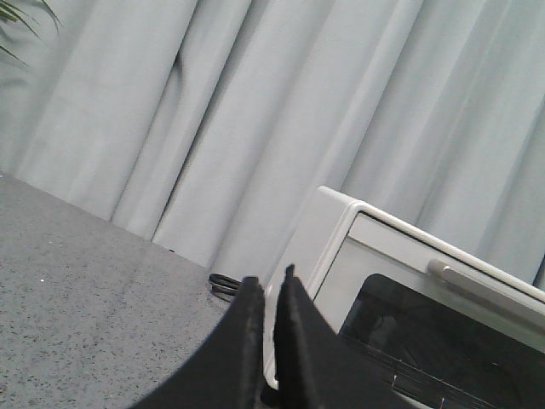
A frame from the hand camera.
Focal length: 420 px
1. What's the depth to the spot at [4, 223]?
499 mm
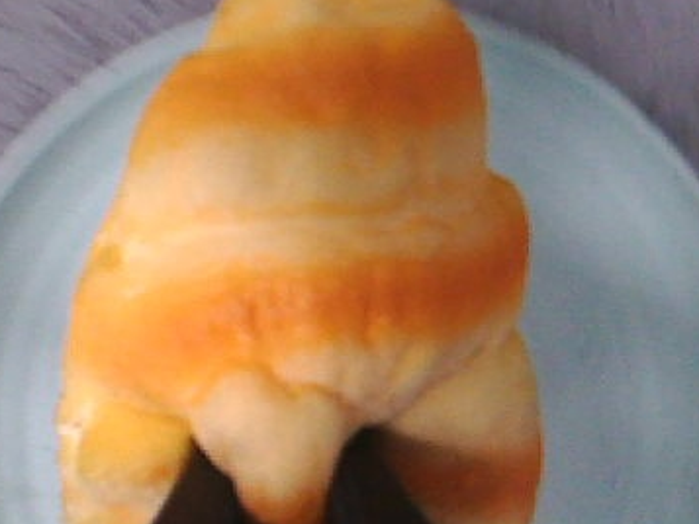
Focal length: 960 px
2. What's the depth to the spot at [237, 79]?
117 mm
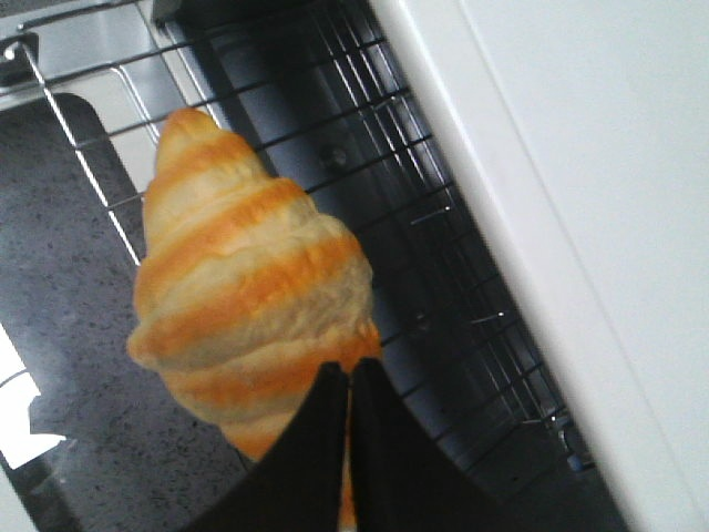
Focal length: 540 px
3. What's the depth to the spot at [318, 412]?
90 mm
